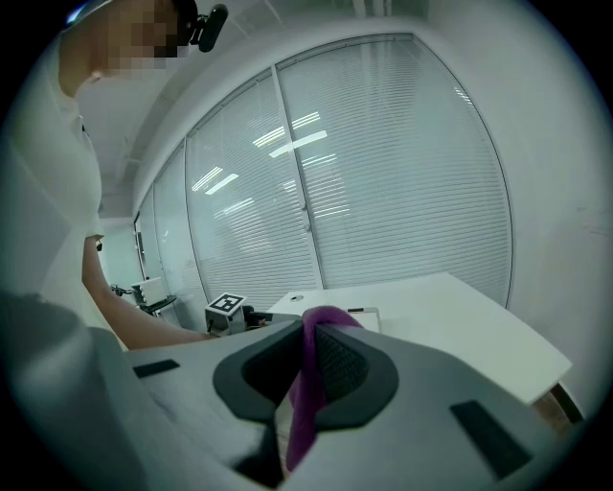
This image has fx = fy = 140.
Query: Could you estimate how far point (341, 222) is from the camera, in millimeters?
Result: 680 mm.
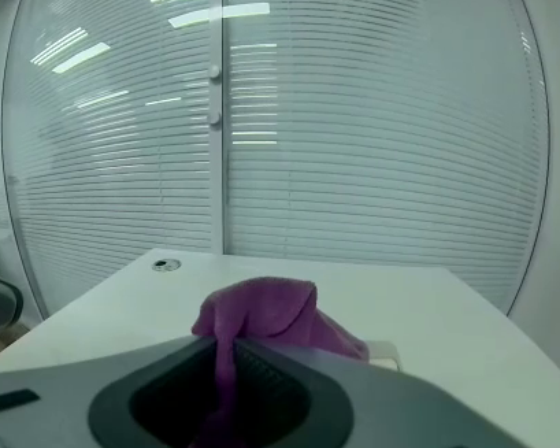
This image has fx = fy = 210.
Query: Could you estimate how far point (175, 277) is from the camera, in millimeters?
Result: 371 mm.
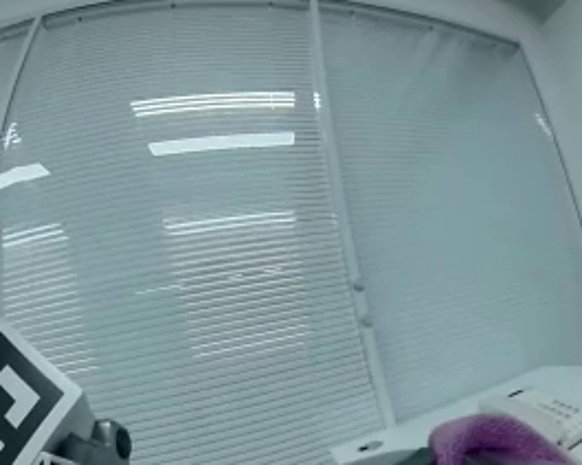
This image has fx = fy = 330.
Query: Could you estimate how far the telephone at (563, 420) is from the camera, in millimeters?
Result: 373 mm.
